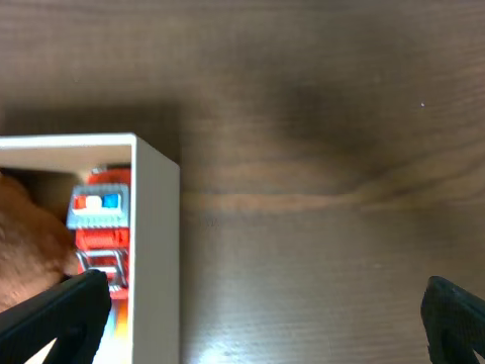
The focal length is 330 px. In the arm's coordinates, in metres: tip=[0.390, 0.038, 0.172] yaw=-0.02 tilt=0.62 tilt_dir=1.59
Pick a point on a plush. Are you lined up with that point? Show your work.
Plush: pixel (8, 258)
Spot straight below the gripper: (266, 263)
Offset right in the picture ≈ -0.163 m
Offset up in the picture ≈ 0.006 m
Picture right, in the arm's axes = (cos(yaw), sin(yaw)) = (cos(-0.02), sin(-0.02)) = (1.000, -0.020)
Picture up, in the arm's axes = (-sin(yaw), cos(yaw)) = (0.020, 1.000)
Move = offset right × picture right + offset up × picture up = -0.163 × (1.000, -0.020) + 0.006 × (0.020, 1.000) = (-0.163, 0.009) m
New position = tip + move = (0.390, 0.038) + (-0.163, 0.009) = (0.227, 0.047) m
Length of the move = √((-0.163)² + 0.009²) = 0.163 m
Lined up (within 0.02 m)? 0.163 ≥ 0.02, so no
